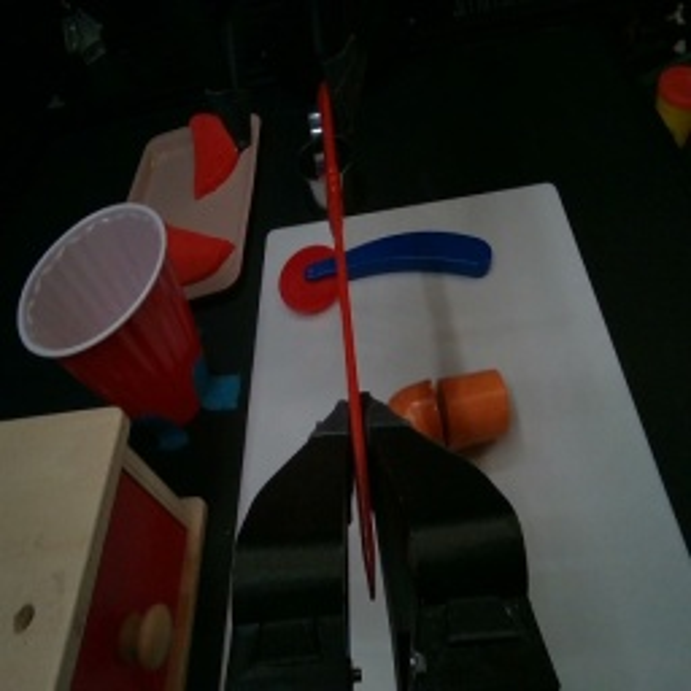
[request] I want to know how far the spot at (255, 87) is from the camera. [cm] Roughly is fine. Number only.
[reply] 59
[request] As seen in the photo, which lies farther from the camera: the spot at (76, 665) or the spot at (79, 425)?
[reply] spot at (79, 425)
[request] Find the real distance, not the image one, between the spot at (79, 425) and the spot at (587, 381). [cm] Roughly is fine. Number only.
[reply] 34
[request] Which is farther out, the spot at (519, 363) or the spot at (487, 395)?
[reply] spot at (519, 363)
